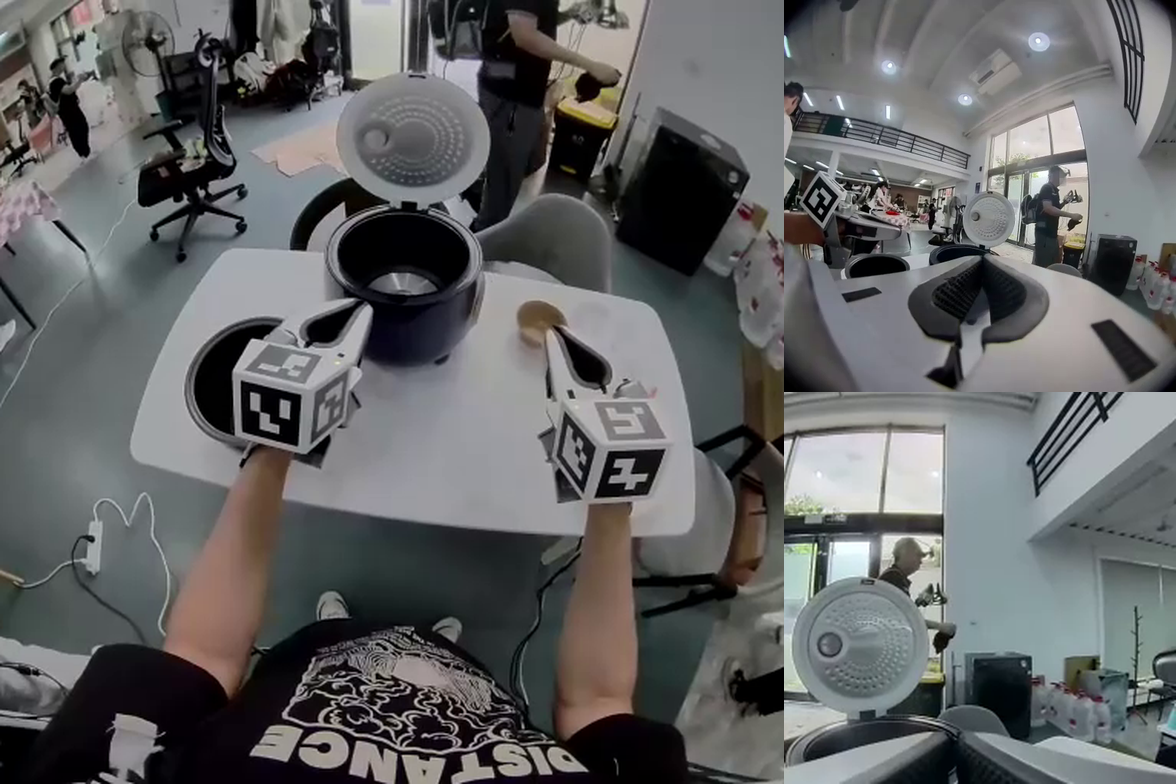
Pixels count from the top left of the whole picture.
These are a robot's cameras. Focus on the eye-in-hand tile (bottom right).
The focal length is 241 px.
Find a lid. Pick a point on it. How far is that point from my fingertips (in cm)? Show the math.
Where the fingertips would meet: pixel (967, 728), depth ~ 11.0 cm
Lid: pixel (861, 647), depth ~ 49.2 cm
Forward = object depth - fingertip depth = 49.2 - 11.0 = 38.2 cm
Right of the fingertips ~ -19.6 cm
Down from the fingertips ~ 1.0 cm
Total distance = sqrt(forward**2 + right**2 + down**2) = sqrt(38.2**2 + (-19.6)**2 + 1.0**2) = 42.9 cm
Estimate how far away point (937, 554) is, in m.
3.666
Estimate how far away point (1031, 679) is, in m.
2.552
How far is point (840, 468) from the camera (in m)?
3.567
